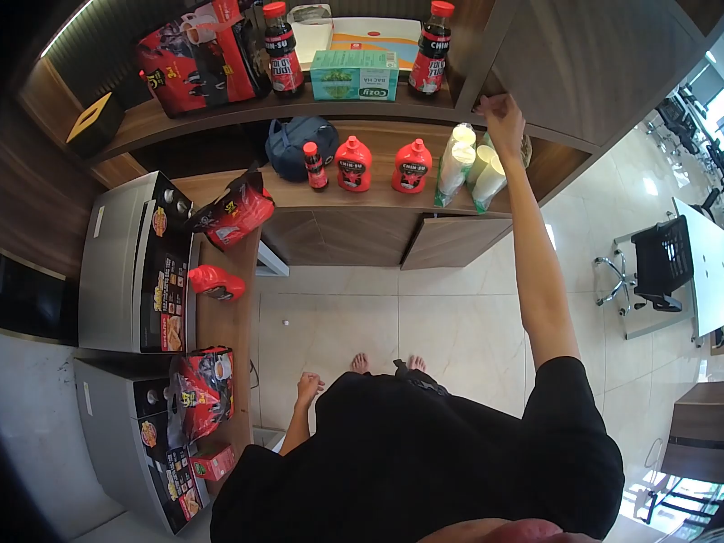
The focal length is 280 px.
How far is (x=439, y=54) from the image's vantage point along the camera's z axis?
344mm

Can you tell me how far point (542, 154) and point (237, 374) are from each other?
1172mm

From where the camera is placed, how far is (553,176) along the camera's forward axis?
64.7 cm

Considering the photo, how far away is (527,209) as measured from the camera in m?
0.340

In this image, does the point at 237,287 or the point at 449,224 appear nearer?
the point at 237,287

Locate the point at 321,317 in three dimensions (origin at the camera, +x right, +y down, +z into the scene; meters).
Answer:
(-0.232, 0.260, 1.549)

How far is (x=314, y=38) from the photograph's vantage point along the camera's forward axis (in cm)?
44.9

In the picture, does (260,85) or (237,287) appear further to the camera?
(237,287)

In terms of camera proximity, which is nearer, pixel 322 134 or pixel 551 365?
pixel 551 365

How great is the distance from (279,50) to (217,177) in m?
0.597

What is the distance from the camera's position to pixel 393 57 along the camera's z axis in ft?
1.215

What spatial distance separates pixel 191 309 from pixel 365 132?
81.8 cm

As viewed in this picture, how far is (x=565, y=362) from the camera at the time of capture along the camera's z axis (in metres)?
0.233

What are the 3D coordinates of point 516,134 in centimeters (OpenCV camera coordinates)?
(24.9, -22.7, 36.3)

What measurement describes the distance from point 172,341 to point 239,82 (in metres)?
0.638

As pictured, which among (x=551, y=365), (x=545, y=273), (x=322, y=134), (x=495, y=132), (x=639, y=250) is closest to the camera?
(x=551, y=365)

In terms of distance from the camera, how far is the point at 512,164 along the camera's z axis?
1.178ft

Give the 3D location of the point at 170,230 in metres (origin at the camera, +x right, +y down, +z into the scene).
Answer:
(-0.543, -0.111, 0.638)

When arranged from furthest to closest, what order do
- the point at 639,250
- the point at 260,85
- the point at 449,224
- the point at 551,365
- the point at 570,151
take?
the point at 639,250 > the point at 449,224 > the point at 570,151 > the point at 260,85 > the point at 551,365

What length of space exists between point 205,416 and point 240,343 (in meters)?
0.253

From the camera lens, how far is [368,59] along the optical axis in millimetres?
368

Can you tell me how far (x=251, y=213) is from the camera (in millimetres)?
729

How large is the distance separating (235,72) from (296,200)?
0.532 meters
